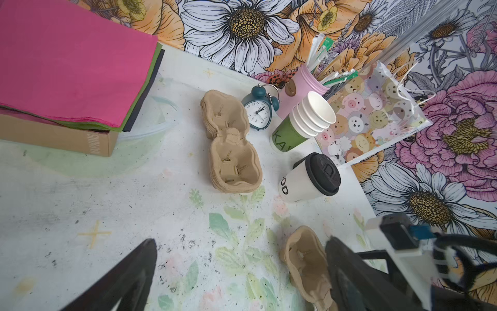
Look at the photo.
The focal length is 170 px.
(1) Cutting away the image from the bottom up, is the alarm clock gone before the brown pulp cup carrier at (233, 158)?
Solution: no
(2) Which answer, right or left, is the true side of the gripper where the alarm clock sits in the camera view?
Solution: right
